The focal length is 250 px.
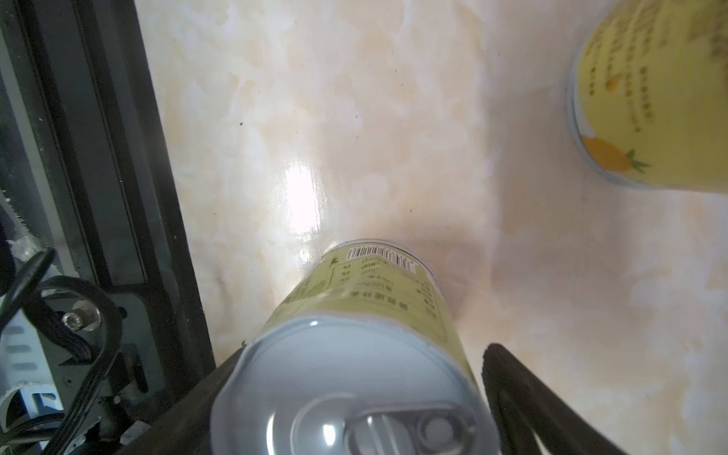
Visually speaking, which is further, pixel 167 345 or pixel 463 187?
pixel 167 345

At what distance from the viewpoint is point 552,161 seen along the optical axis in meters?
0.106

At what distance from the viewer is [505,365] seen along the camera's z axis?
8.1cm

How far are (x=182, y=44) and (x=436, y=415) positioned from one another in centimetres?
16.2

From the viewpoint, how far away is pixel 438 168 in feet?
0.365

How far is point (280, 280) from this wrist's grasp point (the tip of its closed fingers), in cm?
5.9

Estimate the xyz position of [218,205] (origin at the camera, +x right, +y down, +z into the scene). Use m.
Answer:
(-0.073, -0.005, 0.124)

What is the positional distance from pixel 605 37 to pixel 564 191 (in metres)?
0.052

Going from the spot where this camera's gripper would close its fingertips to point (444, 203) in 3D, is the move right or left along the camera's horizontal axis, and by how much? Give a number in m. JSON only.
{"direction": "right", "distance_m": 0.035}

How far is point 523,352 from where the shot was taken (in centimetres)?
12.2

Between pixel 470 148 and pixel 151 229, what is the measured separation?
0.157 m

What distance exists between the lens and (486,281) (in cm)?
11.8

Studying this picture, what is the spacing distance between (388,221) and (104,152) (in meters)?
0.138

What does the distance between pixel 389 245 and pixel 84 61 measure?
0.158m

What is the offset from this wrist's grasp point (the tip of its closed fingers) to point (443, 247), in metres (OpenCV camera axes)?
(0.035, -0.038, 0.023)

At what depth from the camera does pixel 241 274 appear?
129 millimetres

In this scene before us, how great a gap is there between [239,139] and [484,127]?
0.108 metres

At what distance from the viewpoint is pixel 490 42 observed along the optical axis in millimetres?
101

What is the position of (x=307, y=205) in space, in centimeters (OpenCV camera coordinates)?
(-2.8, -0.5, 12.0)

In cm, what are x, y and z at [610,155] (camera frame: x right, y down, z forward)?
(8.7, -2.0, 9.2)

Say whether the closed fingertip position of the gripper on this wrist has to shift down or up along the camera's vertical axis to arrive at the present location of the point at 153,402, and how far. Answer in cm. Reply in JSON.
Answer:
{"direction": "down", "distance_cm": 4.5}

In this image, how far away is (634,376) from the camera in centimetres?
11.8

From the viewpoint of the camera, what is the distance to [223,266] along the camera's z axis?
0.425 feet

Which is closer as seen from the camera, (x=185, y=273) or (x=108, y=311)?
(x=108, y=311)

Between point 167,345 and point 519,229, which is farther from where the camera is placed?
point 167,345
